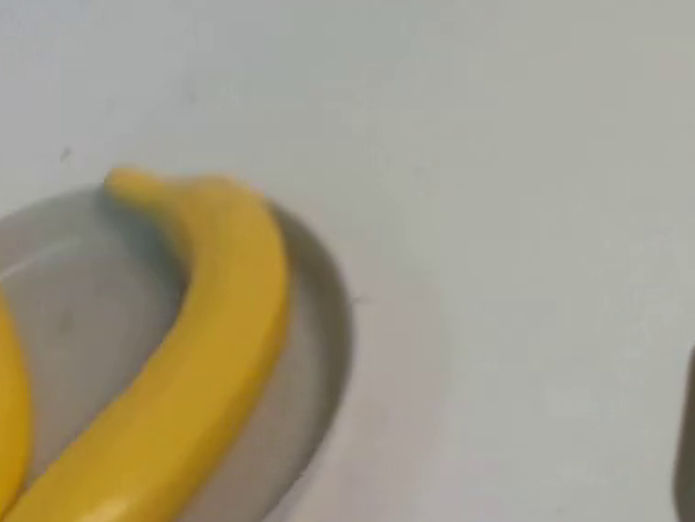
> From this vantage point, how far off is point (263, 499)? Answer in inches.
Close to 12.8 inches.
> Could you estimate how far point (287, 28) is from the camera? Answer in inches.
It's 20.1 inches away.
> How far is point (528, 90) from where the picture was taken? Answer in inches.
I'd estimate 18.0 inches.
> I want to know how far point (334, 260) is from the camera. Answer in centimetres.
Point (334, 260) sits about 38.5 centimetres away.
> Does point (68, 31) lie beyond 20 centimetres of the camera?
yes
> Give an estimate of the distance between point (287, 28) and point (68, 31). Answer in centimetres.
Looks like 10.9 centimetres.
